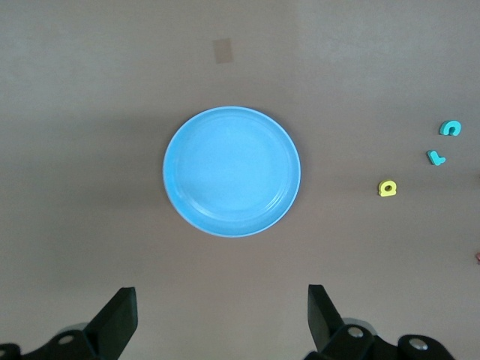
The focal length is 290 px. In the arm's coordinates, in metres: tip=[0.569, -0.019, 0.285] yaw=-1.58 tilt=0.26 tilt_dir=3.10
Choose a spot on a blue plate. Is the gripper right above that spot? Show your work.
Blue plate: pixel (233, 171)
Spot straight below the gripper: (236, 160)
Gap right in the image ≈ -0.005 m
Gap up in the image ≈ -0.017 m
Image right, in the arm's axes = (cos(yaw), sin(yaw)) = (cos(-1.58), sin(-1.58)) = (-0.009, -1.000)
Image up, in the arm's axes = (-sin(yaw), cos(yaw)) = (1.000, -0.009)
Move = gap right × image right + gap up × image up = -0.005 × (-0.009, -1.000) + (-0.017) × (1.000, -0.009) = (-0.017, 0.005) m
Target = tip + move = (0.569, -0.019) + (-0.017, 0.005) = (0.552, -0.014) m
Distance to move = √((-0.017)² + 0.005²) = 0.018 m
Lined up (within 0.02 m)? 0.018 < 0.02, so yes
